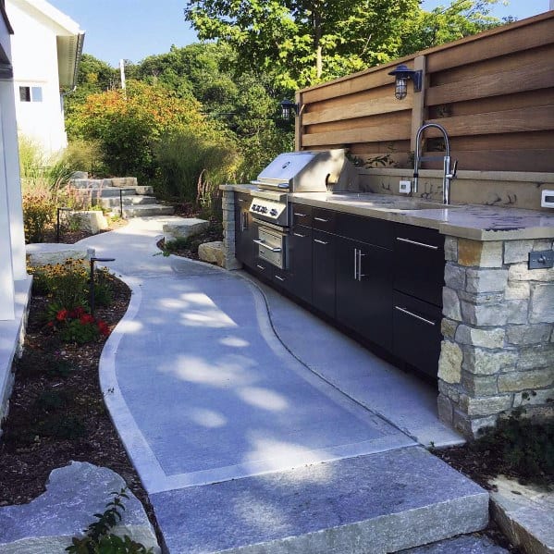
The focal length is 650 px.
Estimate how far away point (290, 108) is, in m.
8.875
